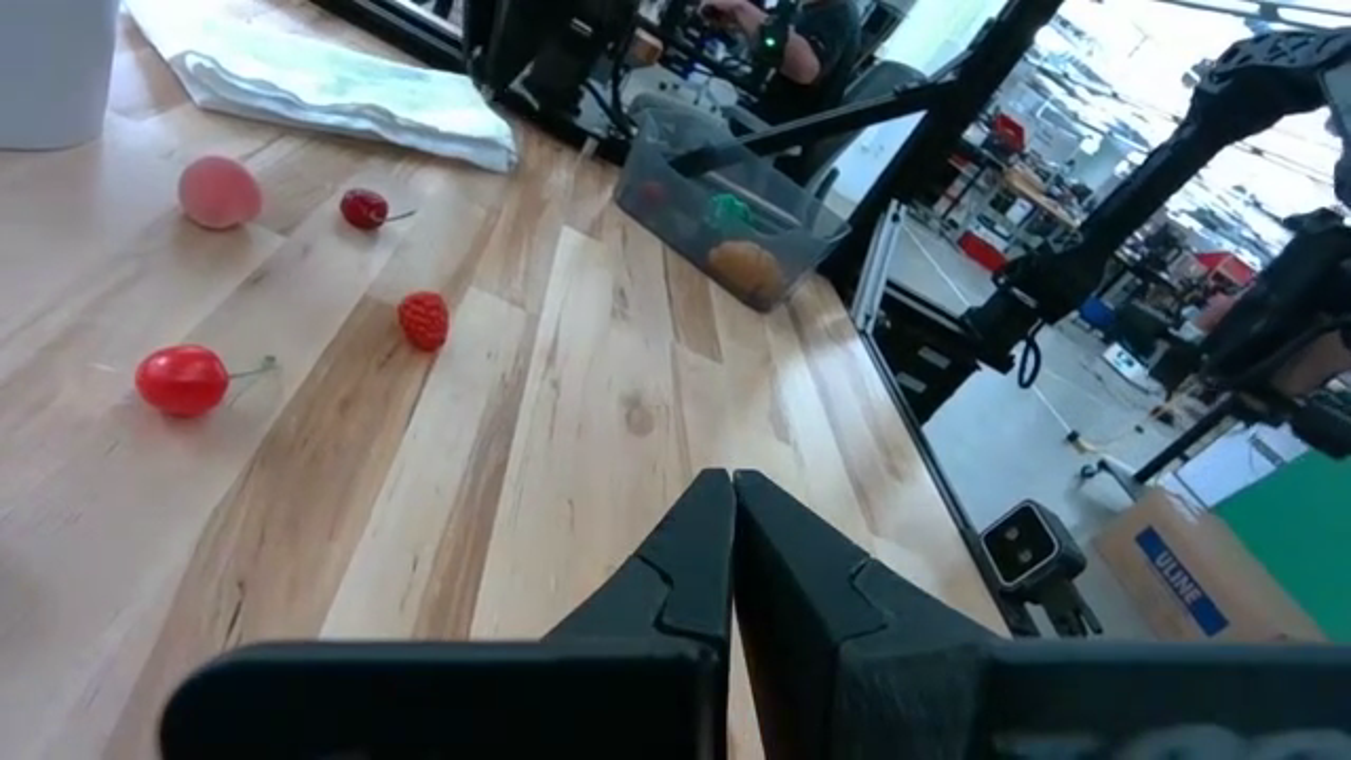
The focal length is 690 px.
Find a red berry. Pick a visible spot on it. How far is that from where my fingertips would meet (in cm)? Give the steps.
Where the fingertips would meet: at (743, 505), depth: about 11.0 cm
Red berry: at (425, 315), depth: about 32.2 cm
Forward = object depth - fingertip depth = 32.2 - 11.0 = 21.2 cm
Right of the fingertips: about -13.0 cm
Down from the fingertips: about -5.2 cm
Distance = sqrt(forward^2 + right^2 + down^2) = sqrt(21.2^2 + (-13.0)^2 + (-5.2)^2) = 25.4 cm
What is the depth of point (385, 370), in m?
0.30
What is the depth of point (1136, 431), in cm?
450.6
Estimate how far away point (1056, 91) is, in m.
4.45
